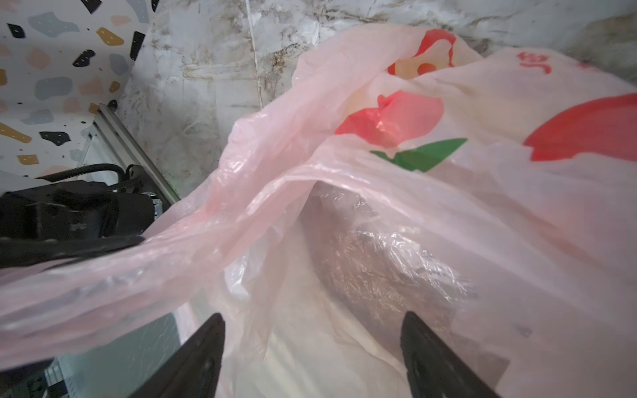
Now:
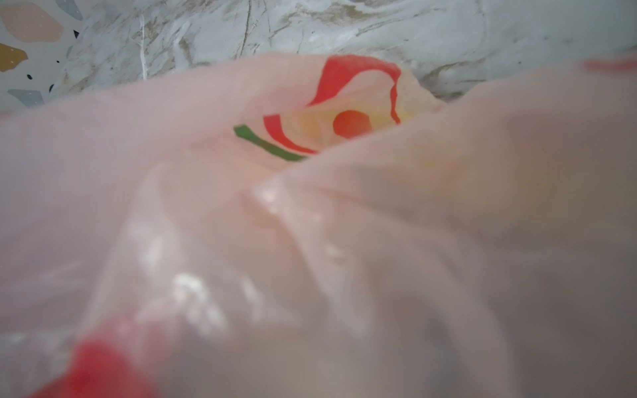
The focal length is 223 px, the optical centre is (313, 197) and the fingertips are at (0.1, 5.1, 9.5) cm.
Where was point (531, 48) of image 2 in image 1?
[544, 11]
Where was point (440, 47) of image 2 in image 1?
[483, 4]
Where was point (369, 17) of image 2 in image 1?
out of view
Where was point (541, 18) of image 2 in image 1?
out of view
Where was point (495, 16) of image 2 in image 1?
out of view
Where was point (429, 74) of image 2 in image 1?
[471, 23]
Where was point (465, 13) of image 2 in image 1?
out of view
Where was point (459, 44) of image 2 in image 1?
[498, 2]
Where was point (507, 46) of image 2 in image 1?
[528, 8]
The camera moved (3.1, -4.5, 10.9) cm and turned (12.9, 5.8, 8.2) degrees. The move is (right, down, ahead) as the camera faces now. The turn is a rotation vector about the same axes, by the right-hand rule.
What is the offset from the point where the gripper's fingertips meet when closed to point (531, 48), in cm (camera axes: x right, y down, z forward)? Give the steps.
In image 1: (544, 11)
Lens distortion: small
Without the rotation = (544, 11) rotated by (-12.9, -5.8, -8.2) degrees = (455, 72)
Parallax in x = 455 − 531 = -76 px
Pixels from centre = 455 − 313 = 142 px
Depth = (focal length × move right − pixels from centre × move ahead) / parallax = (223 × 3.1 − 142 × 10.9) / (-76) = (691.3 − 1547.8) / (-76) = -856.5 / (-76) = 11.3 cm
Right of the camera ≈ 11.1 cm
Down from the camera ≈ -7.1 cm
Offset = (right, down, depth) − fingertips = (11.1, -7.1, 11.3) − (0.1, 5.1, 9.5) = (11.0, -12.2, 1.8) cm
Between the fingers? no
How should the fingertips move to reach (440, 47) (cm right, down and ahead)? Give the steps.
In image 1: (483, 4)
Lens distortion: small, but non-square pixels can throw off triangulation
Estimated depth ≈ 13.9 cm
Right of the camera ≈ 8.0 cm
Down from the camera ≈ -8.8 cm
Offset = (right, down, depth) − fingertips = (8.0, -8.8, 13.9) − (0.1, 5.1, 9.5) = (7.9, -13.9, 4.4) cm
Between the fingers? no
